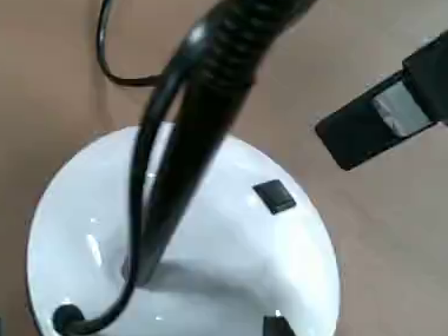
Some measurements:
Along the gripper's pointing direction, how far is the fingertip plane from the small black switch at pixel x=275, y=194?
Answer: ~7.1 cm
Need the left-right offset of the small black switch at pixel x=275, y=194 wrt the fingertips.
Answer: right 6.3 cm
